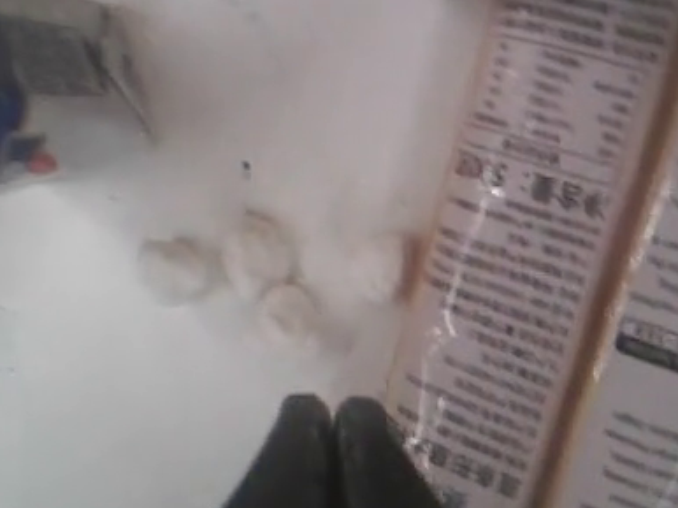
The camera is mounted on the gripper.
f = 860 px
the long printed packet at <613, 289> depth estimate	20 centimetres
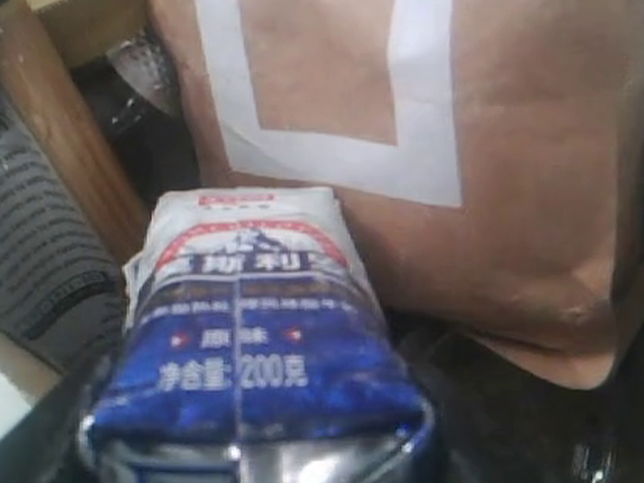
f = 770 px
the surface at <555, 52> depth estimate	15 centimetres
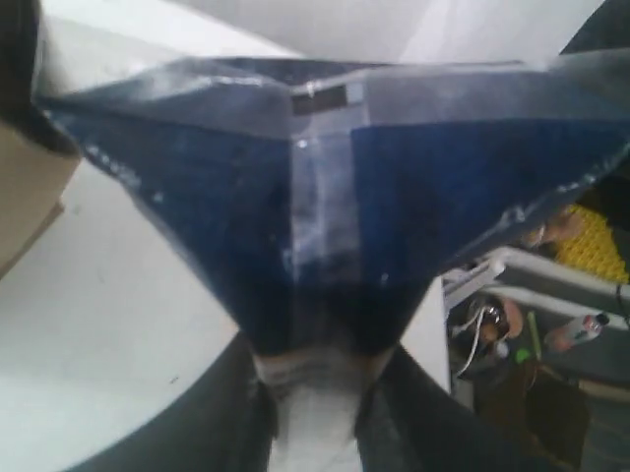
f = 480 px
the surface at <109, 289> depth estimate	41 centimetres
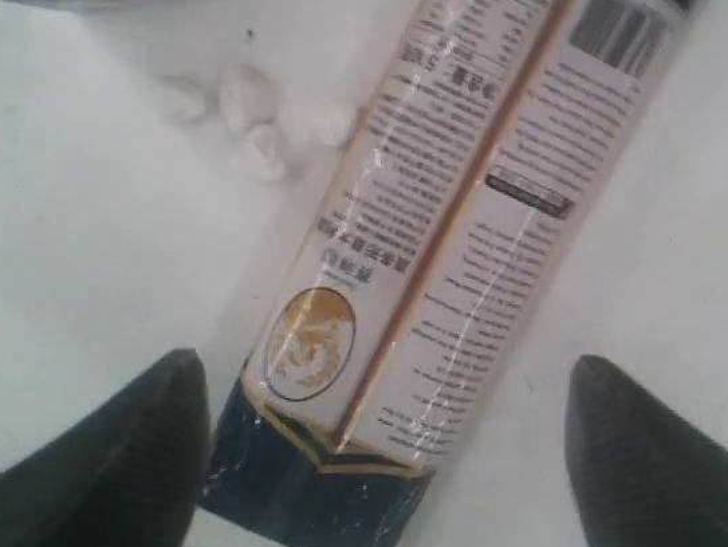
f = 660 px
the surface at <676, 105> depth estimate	25 centimetres
